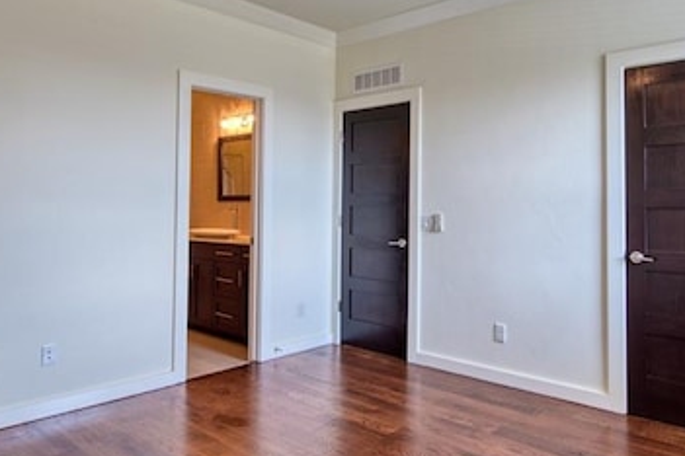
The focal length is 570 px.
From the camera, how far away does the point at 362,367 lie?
4.38 meters

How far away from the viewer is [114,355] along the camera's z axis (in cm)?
375

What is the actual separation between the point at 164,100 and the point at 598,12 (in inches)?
112

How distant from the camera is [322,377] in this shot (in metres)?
4.14

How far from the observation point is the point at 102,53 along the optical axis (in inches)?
141

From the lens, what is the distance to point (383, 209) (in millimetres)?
4673

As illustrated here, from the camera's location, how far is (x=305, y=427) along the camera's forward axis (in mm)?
3242

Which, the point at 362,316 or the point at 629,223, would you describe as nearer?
the point at 629,223

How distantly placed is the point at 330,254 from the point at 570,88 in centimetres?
247

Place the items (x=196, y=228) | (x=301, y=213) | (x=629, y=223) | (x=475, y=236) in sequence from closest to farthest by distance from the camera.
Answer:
(x=629, y=223)
(x=475, y=236)
(x=301, y=213)
(x=196, y=228)

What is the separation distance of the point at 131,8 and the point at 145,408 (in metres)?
2.48

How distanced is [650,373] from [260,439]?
220cm

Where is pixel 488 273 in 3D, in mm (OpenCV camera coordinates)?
(1027, 309, 3977)

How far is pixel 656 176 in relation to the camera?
10.4ft

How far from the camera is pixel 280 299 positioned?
4709mm

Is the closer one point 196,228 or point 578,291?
point 578,291

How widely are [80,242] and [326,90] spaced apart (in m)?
2.40

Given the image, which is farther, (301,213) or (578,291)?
(301,213)

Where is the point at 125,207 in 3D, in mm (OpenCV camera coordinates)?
(-1358, -144, 3730)

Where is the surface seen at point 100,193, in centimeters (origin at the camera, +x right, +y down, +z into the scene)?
(-147, -22, 361)

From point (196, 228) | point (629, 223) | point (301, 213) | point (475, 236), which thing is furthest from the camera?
point (196, 228)

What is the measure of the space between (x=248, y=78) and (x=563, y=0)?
2.31 meters

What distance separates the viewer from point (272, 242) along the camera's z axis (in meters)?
4.62
